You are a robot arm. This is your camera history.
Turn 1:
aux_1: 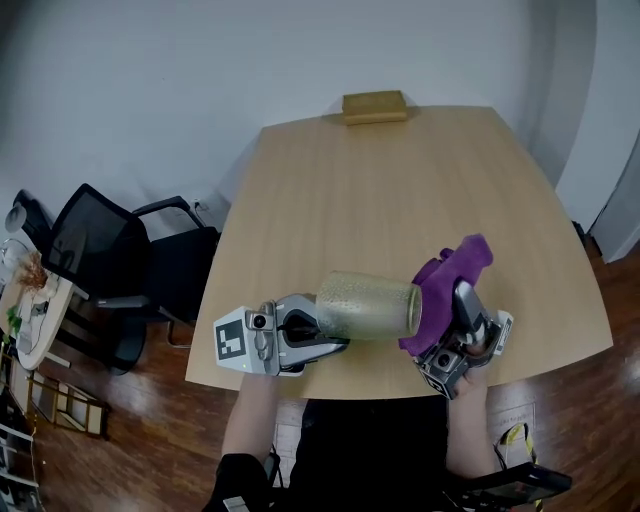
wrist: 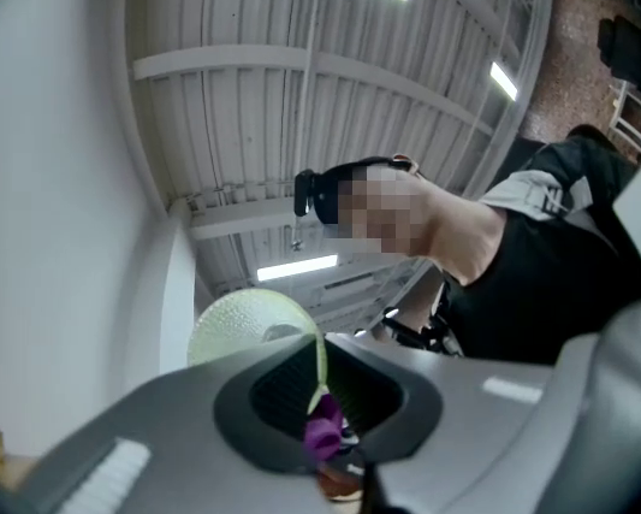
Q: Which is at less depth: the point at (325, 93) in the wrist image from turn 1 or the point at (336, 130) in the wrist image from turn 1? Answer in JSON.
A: {"value": "point at (325, 93) in the wrist image from turn 1"}
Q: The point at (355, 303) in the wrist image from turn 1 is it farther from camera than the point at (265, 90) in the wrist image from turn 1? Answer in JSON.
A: {"value": true}
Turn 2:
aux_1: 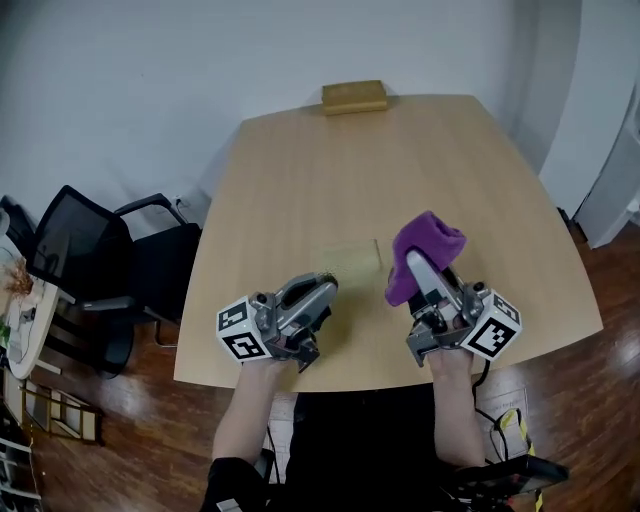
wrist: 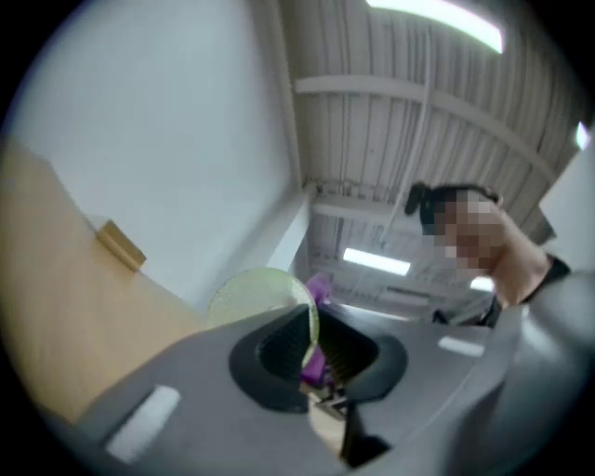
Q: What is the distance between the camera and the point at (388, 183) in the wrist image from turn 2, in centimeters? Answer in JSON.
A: {"value_cm": 176}
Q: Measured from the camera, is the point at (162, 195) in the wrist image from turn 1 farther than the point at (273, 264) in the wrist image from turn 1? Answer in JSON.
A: {"value": false}
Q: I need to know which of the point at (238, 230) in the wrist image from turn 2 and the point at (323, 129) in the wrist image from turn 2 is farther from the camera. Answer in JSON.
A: {"value": "point at (323, 129) in the wrist image from turn 2"}
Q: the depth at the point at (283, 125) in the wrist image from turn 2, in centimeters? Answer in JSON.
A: {"value_cm": 129}
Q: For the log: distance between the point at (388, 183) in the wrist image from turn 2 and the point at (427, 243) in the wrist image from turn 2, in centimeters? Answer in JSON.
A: {"value_cm": 148}
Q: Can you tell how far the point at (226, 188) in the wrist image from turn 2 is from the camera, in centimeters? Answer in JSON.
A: {"value_cm": 90}
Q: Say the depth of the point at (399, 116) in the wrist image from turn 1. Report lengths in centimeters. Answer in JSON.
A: {"value_cm": 183}
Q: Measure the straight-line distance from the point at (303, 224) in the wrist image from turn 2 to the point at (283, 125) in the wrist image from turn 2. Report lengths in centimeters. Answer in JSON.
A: {"value_cm": 124}
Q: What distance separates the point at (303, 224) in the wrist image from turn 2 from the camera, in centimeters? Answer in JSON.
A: {"value_cm": 190}
